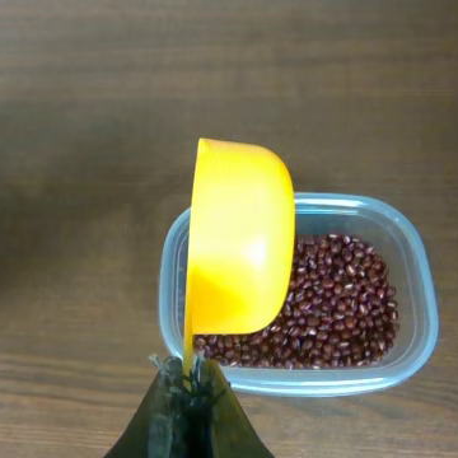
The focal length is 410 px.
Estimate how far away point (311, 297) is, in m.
0.268
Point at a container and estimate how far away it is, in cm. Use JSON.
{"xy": [342, 214], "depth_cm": 26.9}
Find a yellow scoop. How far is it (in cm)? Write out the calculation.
Pixel: (243, 208)
Opposite edges: (236, 332), (246, 146)
Apparent span = √((246 − 236)² + (332 − 146)²) = 186 px
Real span ≈ 5.4 cm
Distance = focal length × real span ÷ apparent span = 410 × 5.4 ÷ 186 = 11.9 cm
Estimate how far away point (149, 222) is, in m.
0.349
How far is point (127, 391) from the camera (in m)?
0.297
